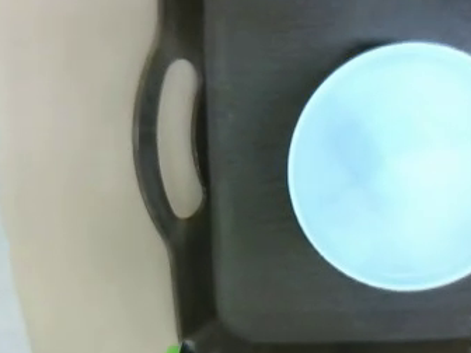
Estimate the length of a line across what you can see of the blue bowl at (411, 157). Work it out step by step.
True size ≈ 13.4 cm
Edge pixels: (410, 42), (410, 290)
Apparent size = 290 − 42 = 248 px
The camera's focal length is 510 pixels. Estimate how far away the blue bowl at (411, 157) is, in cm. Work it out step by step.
Depth = focal length × true size / apparent size = 510 × 13.4 / 248 = 27.6 cm
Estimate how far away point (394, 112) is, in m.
0.268
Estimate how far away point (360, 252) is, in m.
0.268
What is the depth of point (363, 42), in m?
0.269
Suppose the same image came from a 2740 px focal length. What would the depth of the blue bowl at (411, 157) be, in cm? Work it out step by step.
Depth = focal length × true size / apparent size = 2740 × 13.4 / 248 = 148.0 cm
